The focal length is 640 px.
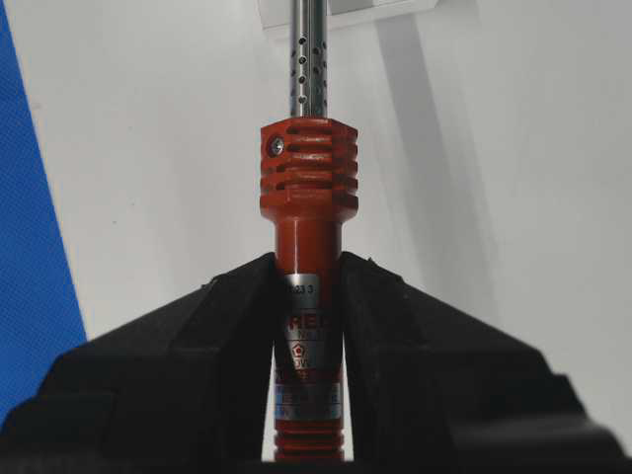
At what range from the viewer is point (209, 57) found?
0.707 feet

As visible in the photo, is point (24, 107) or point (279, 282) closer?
point (279, 282)

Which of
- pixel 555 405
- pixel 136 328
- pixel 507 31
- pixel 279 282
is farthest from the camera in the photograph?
pixel 507 31

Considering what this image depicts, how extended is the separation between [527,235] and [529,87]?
0.049 meters

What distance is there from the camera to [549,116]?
212 millimetres

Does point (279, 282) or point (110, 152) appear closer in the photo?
point (279, 282)

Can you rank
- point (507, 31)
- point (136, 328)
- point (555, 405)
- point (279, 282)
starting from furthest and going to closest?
point (507, 31)
point (279, 282)
point (136, 328)
point (555, 405)

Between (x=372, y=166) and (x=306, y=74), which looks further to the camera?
(x=372, y=166)

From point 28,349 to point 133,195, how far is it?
0.072 m

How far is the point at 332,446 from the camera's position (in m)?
0.143

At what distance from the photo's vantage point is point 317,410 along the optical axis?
144mm

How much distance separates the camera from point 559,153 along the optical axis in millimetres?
213

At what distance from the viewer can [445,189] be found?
0.216 metres

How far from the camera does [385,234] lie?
0.715ft

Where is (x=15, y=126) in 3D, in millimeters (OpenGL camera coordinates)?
(-105, 42, -227)

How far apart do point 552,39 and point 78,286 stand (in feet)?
0.593

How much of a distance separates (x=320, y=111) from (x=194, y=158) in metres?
0.075

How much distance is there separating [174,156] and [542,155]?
0.124 metres

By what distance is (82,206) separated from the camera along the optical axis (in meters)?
0.222

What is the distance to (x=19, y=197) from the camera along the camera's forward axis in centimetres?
23.0

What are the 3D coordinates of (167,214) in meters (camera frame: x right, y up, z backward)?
(-0.050, 0.011, -0.221)

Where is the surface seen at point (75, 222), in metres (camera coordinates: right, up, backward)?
(-0.082, 0.008, -0.222)

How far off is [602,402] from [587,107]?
10.1 cm
